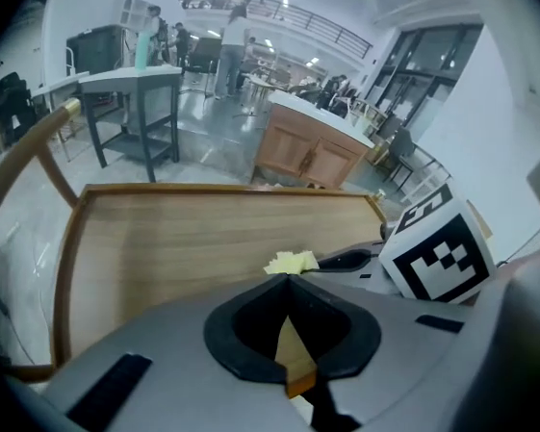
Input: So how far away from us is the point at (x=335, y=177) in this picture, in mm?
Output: About 826 millimeters.
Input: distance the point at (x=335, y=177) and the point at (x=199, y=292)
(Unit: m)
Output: About 0.89 meters.
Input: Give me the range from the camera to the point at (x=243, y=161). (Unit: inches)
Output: About 48 inches.
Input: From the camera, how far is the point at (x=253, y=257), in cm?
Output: About 20 centimeters.
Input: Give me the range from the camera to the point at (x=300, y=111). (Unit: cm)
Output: About 57 centimeters.
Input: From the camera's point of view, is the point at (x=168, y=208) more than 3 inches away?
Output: Yes.
